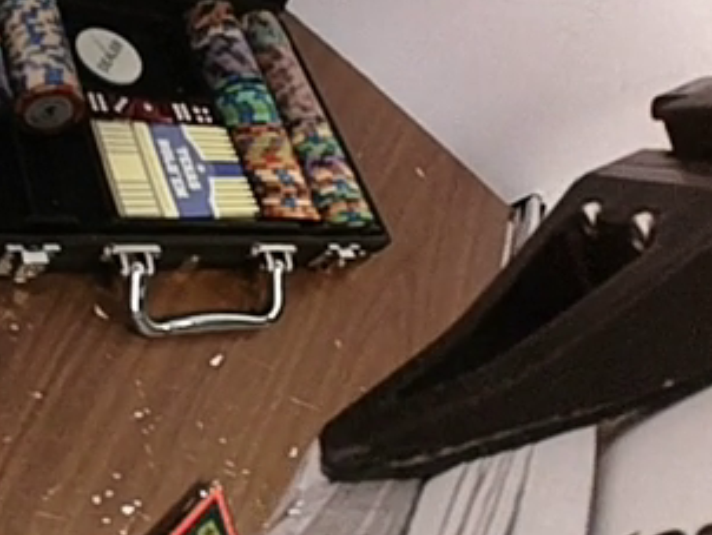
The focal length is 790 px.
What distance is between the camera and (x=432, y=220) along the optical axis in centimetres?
63.9

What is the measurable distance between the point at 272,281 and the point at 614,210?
1.083ft

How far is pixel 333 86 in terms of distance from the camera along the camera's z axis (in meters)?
0.654

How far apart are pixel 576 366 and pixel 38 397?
0.949 feet

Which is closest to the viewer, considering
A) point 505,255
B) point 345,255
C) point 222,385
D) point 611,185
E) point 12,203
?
point 611,185

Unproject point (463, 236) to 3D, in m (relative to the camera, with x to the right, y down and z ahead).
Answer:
(0.090, -0.025, 0.662)

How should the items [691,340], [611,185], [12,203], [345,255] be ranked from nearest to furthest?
[691,340] → [611,185] → [12,203] → [345,255]

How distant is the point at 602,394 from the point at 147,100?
41.9cm

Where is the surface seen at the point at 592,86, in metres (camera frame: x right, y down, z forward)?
(0.221, -0.164, 0.698)

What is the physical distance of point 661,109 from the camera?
0.469 ft

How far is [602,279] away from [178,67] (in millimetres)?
425

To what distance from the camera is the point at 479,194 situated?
2.361 feet

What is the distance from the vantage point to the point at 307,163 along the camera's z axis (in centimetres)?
50.3

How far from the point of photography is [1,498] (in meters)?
0.298

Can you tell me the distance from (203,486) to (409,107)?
48.0 centimetres

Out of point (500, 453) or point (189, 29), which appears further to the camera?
point (189, 29)

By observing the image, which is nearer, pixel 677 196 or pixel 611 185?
pixel 677 196

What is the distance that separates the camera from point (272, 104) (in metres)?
0.504

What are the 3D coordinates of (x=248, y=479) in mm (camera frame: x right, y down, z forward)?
(-53, 108, 390)

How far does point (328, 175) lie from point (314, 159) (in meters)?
0.014

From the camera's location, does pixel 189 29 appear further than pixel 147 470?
Yes

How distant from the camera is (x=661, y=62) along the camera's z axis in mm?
666

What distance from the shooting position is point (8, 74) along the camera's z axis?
382mm
